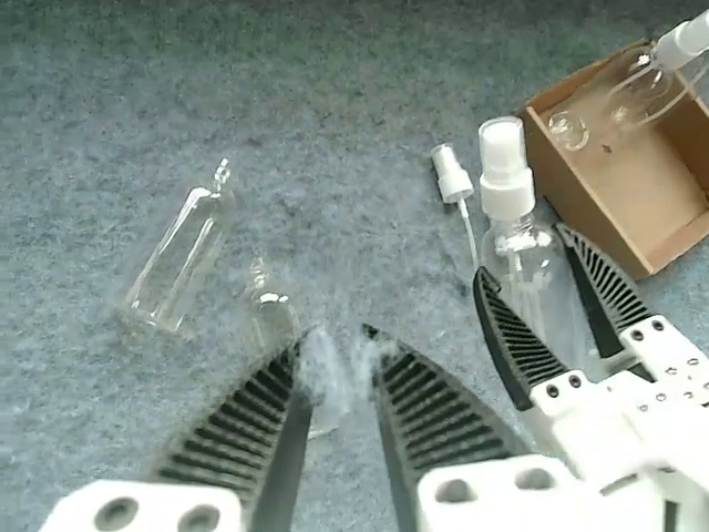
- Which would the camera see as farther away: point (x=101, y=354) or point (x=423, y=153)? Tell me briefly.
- The more distant is point (x=423, y=153).
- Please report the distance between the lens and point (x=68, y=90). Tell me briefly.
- The camera is 331 millimeters from point (x=68, y=90).
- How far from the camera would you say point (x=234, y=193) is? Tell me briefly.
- 338 millimeters from the camera.
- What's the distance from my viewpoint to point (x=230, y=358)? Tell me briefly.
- Approximately 310 millimeters.
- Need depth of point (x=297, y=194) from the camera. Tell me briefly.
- Depth: 348 millimeters.
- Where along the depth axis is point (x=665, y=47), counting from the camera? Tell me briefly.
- That's 311 millimeters.
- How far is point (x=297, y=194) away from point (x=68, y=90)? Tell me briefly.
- 164 millimeters or so.
